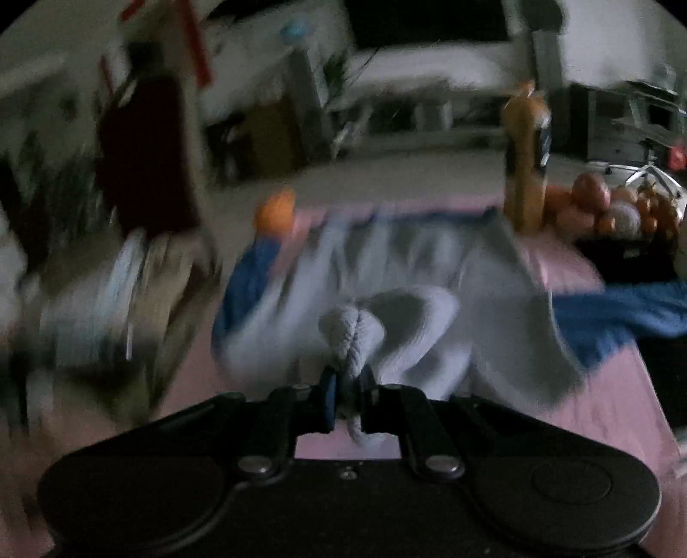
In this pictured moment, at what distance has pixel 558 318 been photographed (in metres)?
0.349

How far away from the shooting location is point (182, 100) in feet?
1.599

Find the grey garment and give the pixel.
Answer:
[352, 330]

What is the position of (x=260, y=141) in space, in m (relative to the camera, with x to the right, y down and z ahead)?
(-0.687, -1.198, 2.170)

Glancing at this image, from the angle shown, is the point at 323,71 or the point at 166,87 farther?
the point at 323,71

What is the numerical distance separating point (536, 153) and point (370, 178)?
161.0 centimetres

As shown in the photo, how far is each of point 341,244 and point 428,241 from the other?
16.2cm

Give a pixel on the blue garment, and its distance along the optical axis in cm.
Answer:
[614, 313], 32.7 cm

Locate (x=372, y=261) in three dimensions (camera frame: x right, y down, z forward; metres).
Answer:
(0.037, -0.063, 0.537)

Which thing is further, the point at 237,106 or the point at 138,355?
the point at 237,106

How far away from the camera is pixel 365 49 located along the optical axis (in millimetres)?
1827

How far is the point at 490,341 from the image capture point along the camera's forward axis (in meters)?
0.365

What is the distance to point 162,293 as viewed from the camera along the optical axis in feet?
1.709

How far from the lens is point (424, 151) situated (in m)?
2.189

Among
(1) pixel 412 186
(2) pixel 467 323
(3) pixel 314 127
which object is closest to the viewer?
(2) pixel 467 323

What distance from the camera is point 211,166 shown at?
237.5 centimetres

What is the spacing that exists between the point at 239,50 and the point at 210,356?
266.9cm

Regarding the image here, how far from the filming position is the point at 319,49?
188.0 cm

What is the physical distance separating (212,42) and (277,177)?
144.3cm
